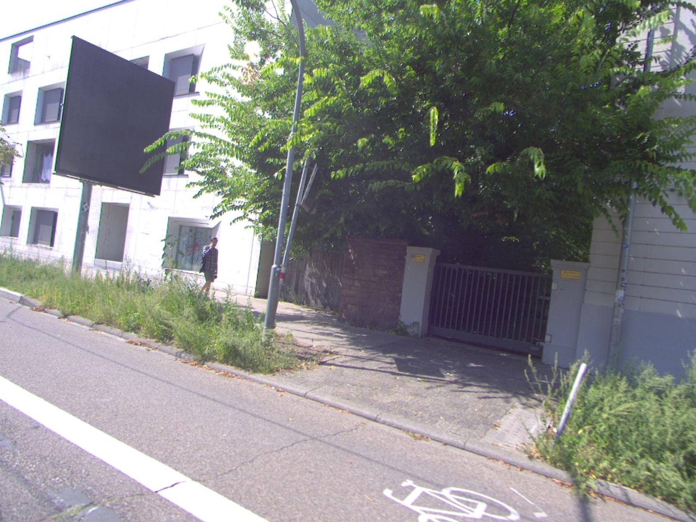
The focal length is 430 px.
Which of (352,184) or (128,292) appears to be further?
(128,292)

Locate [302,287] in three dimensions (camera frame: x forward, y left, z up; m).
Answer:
(14.78, 1.53, -0.88)

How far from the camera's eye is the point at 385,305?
10.4m

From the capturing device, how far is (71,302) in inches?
351

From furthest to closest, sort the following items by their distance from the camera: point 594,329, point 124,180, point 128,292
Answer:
point 124,180
point 128,292
point 594,329

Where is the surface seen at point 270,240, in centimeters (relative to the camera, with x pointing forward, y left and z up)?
(1550, 276, 69)

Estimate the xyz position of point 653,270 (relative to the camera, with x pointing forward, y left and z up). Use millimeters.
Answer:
(7565, -5524, -172)

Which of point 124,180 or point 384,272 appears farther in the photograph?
point 124,180

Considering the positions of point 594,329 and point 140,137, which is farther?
point 140,137

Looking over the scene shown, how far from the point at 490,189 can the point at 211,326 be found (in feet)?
17.1

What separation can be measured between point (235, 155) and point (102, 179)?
4.49 metres

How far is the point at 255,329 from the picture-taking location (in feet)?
26.3

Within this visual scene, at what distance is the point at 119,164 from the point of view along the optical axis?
36.8 ft

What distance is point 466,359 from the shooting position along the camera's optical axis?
814 cm

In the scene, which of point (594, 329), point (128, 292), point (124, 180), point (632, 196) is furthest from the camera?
point (124, 180)

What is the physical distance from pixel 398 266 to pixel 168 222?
11910mm

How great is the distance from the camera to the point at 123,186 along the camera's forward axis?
1128cm

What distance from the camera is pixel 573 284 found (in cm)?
827

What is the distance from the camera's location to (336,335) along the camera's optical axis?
927cm

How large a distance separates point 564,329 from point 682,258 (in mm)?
2305

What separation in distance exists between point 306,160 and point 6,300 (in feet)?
25.5

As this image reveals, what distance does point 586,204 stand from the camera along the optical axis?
6325 millimetres

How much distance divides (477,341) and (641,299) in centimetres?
327
